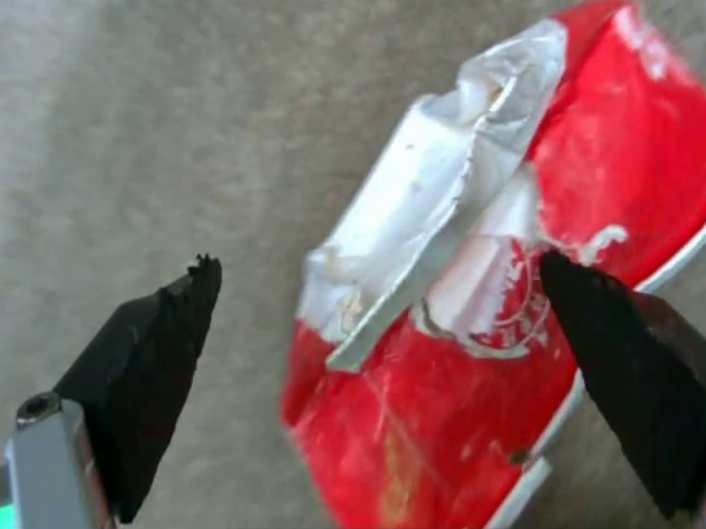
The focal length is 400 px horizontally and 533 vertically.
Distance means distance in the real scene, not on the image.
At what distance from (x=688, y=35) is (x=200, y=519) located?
229mm

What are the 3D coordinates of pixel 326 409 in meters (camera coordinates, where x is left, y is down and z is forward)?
(0.008, 0.035, 0.126)

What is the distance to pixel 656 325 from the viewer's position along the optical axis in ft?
0.278

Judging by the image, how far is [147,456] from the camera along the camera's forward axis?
83 mm

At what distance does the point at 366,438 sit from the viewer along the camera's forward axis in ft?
0.403

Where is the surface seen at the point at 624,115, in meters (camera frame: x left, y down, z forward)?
(-0.076, -0.031, 0.110)

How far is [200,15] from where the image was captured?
19.2cm

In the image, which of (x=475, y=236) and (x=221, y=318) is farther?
(x=221, y=318)

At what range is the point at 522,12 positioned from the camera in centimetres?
15.4

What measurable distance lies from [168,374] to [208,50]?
5.47 inches

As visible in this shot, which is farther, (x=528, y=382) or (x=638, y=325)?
(x=528, y=382)

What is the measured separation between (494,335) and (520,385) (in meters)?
0.015

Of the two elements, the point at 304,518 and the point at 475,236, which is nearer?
the point at 475,236

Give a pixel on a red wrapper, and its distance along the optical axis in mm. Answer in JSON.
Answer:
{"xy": [610, 185], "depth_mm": 111}

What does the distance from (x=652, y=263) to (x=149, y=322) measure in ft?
0.454

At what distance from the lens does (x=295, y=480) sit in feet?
0.506

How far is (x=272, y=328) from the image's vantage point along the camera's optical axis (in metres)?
0.164

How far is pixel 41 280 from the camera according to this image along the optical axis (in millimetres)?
198
